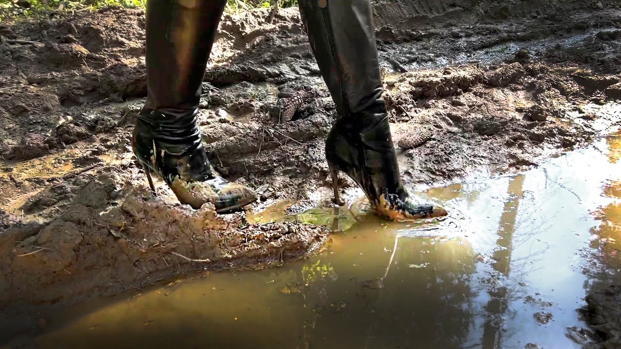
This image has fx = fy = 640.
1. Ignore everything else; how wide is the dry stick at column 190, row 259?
0.4 centimetres
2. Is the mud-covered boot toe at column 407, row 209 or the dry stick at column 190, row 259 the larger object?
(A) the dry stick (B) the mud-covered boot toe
B
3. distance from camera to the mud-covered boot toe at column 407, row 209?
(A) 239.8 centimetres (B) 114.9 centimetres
B
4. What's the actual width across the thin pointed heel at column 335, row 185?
1.1 centimetres
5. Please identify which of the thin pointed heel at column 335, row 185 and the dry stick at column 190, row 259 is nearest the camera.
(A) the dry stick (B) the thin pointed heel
A
